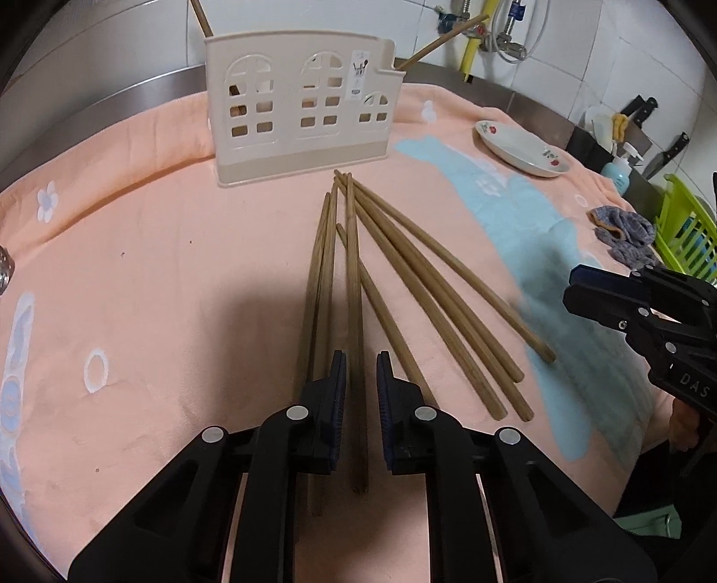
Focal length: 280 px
**Is the separation between point (421, 486) and the camera under 20 centimetres? Write 1 for yes and 0 for no.**
1

**Checking: how far is point (162, 277) from my camera right now? Use centimetres. A rough figure will do. Reply in plain English.**
The z-distance from the camera to point (162, 277) is 15 centimetres.

**Is point (531, 320) farther from the camera than point (157, 337)? Write 1 for yes and 0 for no.**
1

**depth of point (354, 274)
Use centimetres. A rough figure will do. Reply in plain English.**
Judging by eye, point (354, 274) is 17 centimetres from the camera.

**How far away from the viewer does point (168, 281) sit? Use centimetres. A rough figure will do. Reply in plain English.**
Relative to the camera, point (168, 281) sits at a depth of 15 centimetres.

**What is the Euclidean distance between point (354, 274) and point (451, 339)? Use centimetres. A rough figure will do. Reply in plain English.**
Point (354, 274) and point (451, 339) are 7 centimetres apart.

**Point (157, 337) from point (168, 281), distance? Use centimetres. A rough figure will do. Reply in plain English.**
Going straight from point (157, 337) to point (168, 281) covers 4 centimetres.

**distance from camera to point (451, 339)? Use centimetres. A rough figure will do. Reply in plain English.**
Point (451, 339) has a depth from the camera of 15 centimetres.

